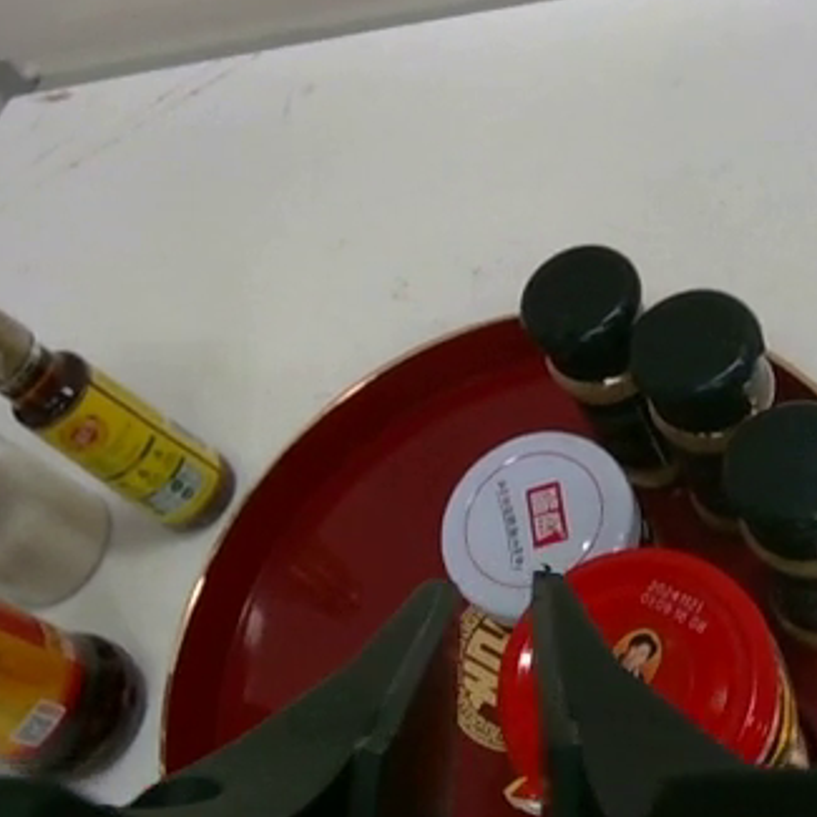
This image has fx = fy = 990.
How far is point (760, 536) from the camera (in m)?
0.279
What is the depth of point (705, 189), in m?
0.468
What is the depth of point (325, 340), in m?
0.511
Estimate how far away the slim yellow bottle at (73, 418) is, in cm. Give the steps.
True size ~ 3.6 cm
Endpoints: (53, 447), (104, 375)
Size in the image = sqrt((104 - 53)**2 + (447 - 375)**2) = 88 px
Depth = focal length * true size / size in the image = 990 * 3.6 / 88 = 40.5 cm
